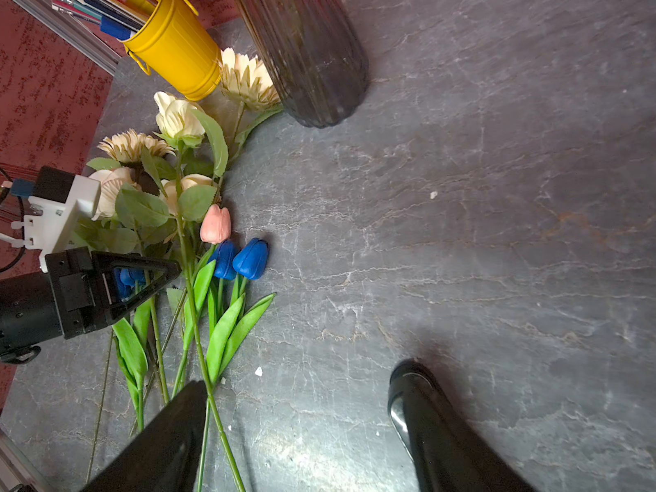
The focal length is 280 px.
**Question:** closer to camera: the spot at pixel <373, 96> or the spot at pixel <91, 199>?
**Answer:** The spot at pixel <91, 199>.

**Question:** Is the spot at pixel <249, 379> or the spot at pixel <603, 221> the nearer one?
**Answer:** The spot at pixel <603, 221>.

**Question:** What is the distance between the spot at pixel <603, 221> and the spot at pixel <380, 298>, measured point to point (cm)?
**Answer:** 17.0 centimetres.

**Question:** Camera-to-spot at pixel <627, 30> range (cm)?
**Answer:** 24.3 centimetres.

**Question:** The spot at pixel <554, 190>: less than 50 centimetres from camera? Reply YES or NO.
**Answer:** YES.

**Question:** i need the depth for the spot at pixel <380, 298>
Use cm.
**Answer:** 26.4 centimetres.

